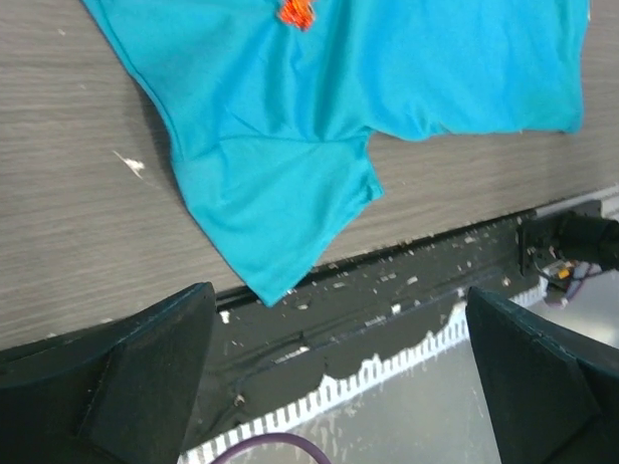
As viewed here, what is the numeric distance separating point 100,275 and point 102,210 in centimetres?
4.3

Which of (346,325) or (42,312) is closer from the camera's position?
(42,312)

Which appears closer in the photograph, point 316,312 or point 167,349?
point 167,349

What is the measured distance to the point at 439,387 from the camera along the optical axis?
496 millimetres

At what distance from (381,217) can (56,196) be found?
0.26 meters

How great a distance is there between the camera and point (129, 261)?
0.986ft

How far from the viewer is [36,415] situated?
0.218 feet

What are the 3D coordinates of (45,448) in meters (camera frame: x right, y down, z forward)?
(-0.040, 0.033, 0.069)

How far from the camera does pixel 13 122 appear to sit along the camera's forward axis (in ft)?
0.84

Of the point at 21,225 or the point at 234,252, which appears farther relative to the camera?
the point at 234,252

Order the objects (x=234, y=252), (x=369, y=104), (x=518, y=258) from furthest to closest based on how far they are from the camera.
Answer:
1. (x=518, y=258)
2. (x=369, y=104)
3. (x=234, y=252)

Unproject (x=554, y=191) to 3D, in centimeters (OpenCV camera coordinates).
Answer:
(33.0, -5.5, 55.6)

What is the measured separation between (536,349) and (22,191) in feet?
0.92

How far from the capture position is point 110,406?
0.282 feet

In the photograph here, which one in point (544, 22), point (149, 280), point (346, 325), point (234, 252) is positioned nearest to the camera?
point (149, 280)

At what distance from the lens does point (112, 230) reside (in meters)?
0.29

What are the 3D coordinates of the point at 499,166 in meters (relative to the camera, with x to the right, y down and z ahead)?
(0.221, -0.076, 0.486)

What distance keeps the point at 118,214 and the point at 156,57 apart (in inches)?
4.06

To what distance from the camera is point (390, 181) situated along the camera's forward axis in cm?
40.6

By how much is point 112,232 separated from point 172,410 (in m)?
0.20

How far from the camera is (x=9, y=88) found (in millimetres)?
253

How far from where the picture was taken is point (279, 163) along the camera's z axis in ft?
1.12

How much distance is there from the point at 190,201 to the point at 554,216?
46.8 centimetres
